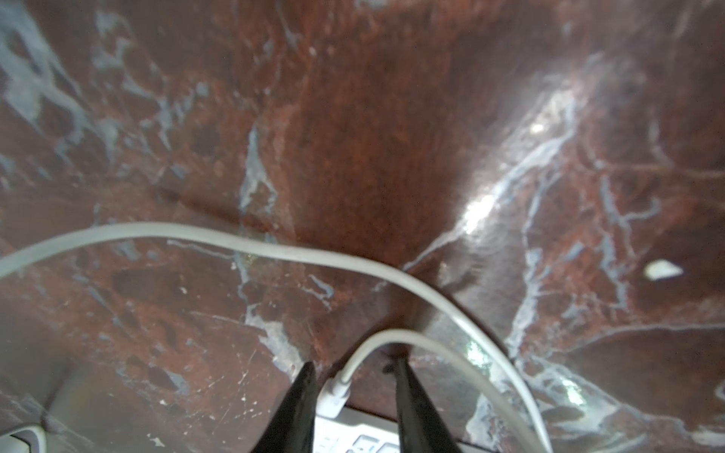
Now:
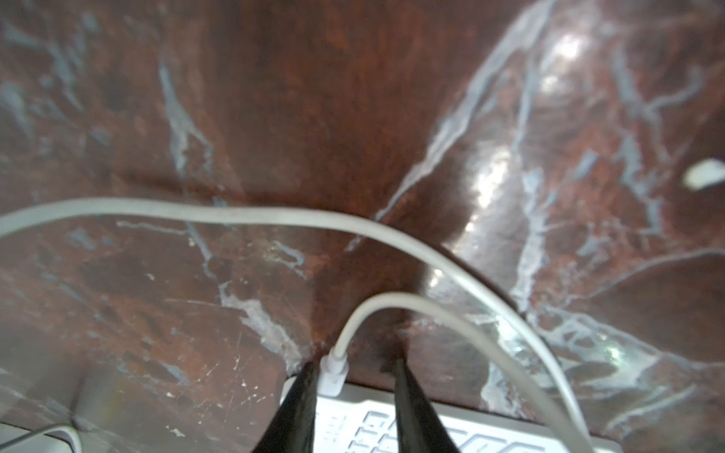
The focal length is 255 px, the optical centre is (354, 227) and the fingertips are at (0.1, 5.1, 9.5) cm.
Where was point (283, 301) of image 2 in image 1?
[304, 326]
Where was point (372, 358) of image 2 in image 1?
[374, 385]
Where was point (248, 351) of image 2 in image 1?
[258, 368]
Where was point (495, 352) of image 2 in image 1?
[484, 390]
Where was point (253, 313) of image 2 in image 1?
[273, 333]
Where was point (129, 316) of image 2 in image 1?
[148, 323]
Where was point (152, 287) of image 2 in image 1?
[181, 300]
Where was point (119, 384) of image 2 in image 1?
[112, 387]
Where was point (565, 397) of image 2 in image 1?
[540, 435]
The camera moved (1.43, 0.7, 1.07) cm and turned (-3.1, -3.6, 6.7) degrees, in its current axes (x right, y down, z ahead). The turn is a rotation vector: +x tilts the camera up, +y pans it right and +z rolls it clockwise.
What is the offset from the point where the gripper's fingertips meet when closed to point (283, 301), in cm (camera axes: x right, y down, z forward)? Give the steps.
Match in image 1: (304, 326)
Lens distortion: small
Corrected for the turn = (304, 326) rotated by (3.1, 3.6, -6.7) degrees = (332, 314)
Parallax in x = 332 - 283 = 49 px
Pixels from centre = 332 - 354 = -22 px
Depth = (focal length × move right - pixels from centre × move ahead) / parallax = (255 × 1.43 - (-22) × 1.07) / 49 = (364.65 - (-23.54)) / 49 = 388.19 / 49 = 7.9 cm
Right of the camera ≈ -2.2 cm
Down from the camera ≈ 2.1 cm
From the fingertips = (right, down, depth) - fingertips = (-2.2, 2.1, 7.9) - (0.1, 5.1, 9.5) = (-2.3, -3.0, -1.6) cm
Is that point where the fingertips would close? no
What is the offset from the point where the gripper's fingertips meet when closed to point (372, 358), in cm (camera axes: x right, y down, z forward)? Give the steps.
Match in image 1: (374, 385)
Lens distortion: small
Corrected for the turn = (374, 385) rotated by (3.1, 3.6, -6.7) degrees = (406, 364)
Parallax in x = 406 - 372 = 34 px
Pixels from centre = 406 - 354 = 52 px
Depth = (focal length × move right - pixels from centre × move ahead) / parallax = (255 × 1.43 - 52 × 1.07) / 34 = (364.65 - 55.64) / 34 = 309.01 / 34 = 9.1 cm
Right of the camera ≈ 0.7 cm
Down from the camera ≈ 4.3 cm
From the fingertips = (right, down, depth) - fingertips = (0.7, 4.3, 9.1) - (0.1, 5.1, 9.5) = (0.6, -0.8, -0.4) cm
Is that point where the fingertips would close? yes
